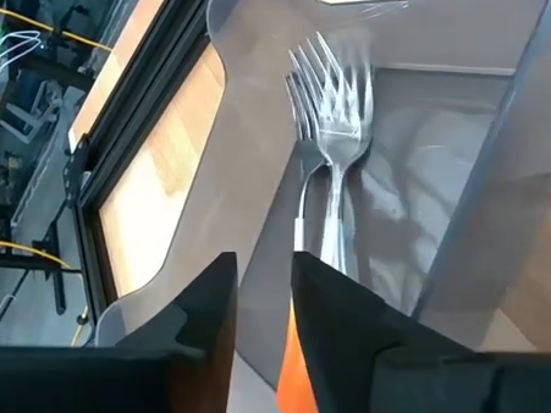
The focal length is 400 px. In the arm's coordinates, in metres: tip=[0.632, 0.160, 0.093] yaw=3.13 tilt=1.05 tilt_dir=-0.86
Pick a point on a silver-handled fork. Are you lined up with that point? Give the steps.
Silver-handled fork: at (340, 89)
Going straight down, the gripper lands at: (414, 293)
Error right in the image ≈ -0.013 m
Error up in the image ≈ 0.101 m
Image right, in the arm's axes = (cos(yaw), sin(yaw)) = (cos(3.13), sin(3.13)) = (-1.000, 0.012)
Image up, in the arm's axes = (-sin(yaw), cos(yaw)) = (-0.012, -1.000)
Move = error right * image right + error up * image up = -0.013 * (-1.000, 0.012) + 0.101 * (-0.012, -1.000) = (0.012, -0.101) m
New position = tip + move = (0.632, 0.160) + (0.012, -0.101) = (0.644, 0.059) m
Distance to move = sqrt(0.012^2 + (-0.101)^2) = 0.102 m
Lined up (within 0.02 m)? 0.102 >= 0.02, so no
